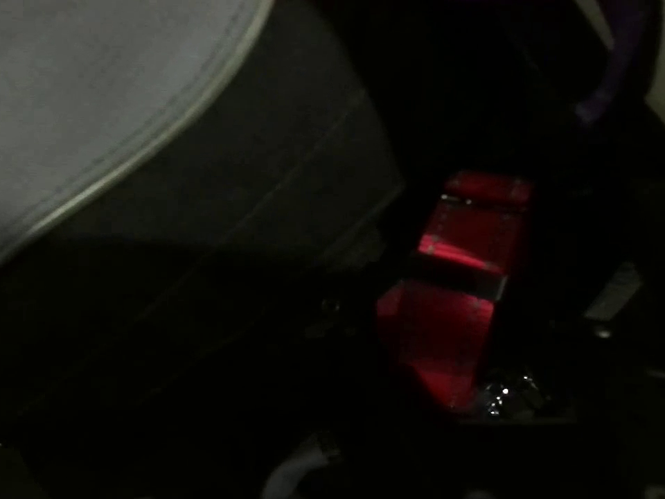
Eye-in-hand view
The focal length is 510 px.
How far into the scene is the surface at (x=17, y=55), counting from the camera?
A. 0.8 inches B. 8.0 inches C. 1.7 inches D. 3.7 inches
Answer:
D
I'd like to know how much farther the surface at (x=358, y=250) is than the surface at (x=243, y=77) from where the camera is.
A. 1.9 inches B. 3.0 inches
Answer:
A
Which sits further from the lens, the red-pink strap @ (x=445, y=319) or the surface at (x=259, y=104)?
A. the red-pink strap @ (x=445, y=319) B. the surface at (x=259, y=104)
Answer:
A
What's the camera depth reading for the surface at (x=292, y=177)?
A. 4.8 inches B. 8.3 inches C. 14.4 inches
Answer:
A
Where along the depth axis is the surface at (x=123, y=159), counting from the camera?
A. 1.7 inches B. 4.1 inches C. 2.7 inches
Answer:
B
What's the camera's distance to the surface at (x=643, y=373)?
A. 2.5 inches B. 3.9 inches
Answer:
B
